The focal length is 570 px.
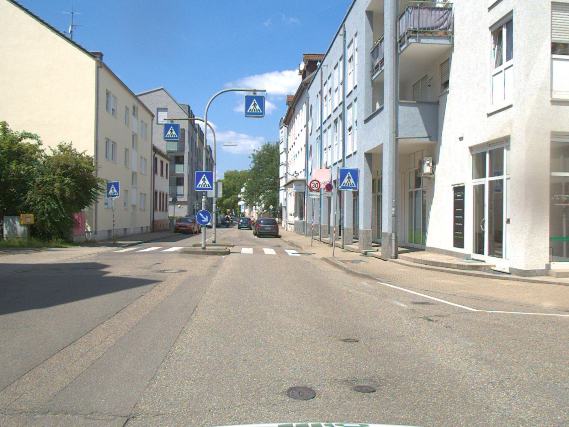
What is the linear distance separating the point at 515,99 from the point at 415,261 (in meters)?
5.79

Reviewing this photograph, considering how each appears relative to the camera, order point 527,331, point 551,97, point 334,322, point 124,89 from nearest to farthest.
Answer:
point 527,331 → point 334,322 → point 551,97 → point 124,89

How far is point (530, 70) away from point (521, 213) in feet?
10.7

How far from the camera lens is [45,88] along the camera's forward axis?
3170 centimetres

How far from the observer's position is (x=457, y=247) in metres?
18.0

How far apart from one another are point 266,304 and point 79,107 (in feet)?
82.4

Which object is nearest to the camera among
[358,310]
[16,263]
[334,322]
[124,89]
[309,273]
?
[334,322]

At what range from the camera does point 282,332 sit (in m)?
7.77

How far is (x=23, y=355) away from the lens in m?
6.40

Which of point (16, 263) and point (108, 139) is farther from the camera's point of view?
point (108, 139)

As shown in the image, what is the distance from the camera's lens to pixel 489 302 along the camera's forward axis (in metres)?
11.0

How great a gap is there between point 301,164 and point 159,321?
1575 inches

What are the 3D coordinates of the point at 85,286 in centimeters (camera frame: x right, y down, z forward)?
(-442, 154, 1283)

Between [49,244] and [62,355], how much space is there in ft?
75.4

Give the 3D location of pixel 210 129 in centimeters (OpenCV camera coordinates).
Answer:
(-376, -409, 2938)

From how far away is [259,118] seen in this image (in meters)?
23.5

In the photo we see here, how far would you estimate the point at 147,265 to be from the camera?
18387mm

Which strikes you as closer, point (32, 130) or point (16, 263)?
point (16, 263)

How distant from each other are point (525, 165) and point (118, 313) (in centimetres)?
987

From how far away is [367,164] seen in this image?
2347cm

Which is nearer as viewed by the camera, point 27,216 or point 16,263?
point 16,263

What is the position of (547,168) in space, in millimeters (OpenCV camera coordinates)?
(6307, -1040, 13679)

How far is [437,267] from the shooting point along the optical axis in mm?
16305
